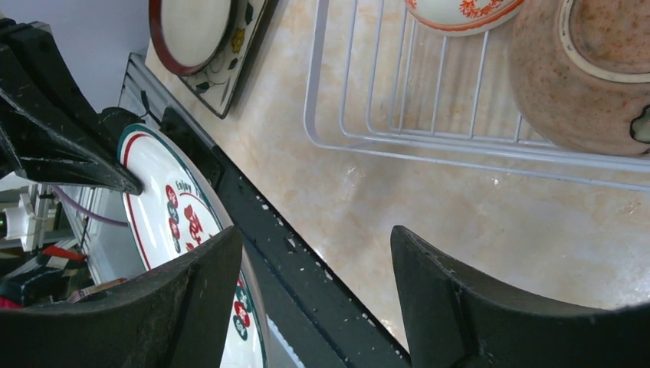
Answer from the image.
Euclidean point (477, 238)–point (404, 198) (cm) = 7
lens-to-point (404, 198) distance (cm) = 31
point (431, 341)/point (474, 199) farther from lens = point (474, 199)
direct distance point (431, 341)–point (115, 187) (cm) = 26
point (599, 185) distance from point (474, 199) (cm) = 8
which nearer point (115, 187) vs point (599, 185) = point (599, 185)
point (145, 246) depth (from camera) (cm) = 29
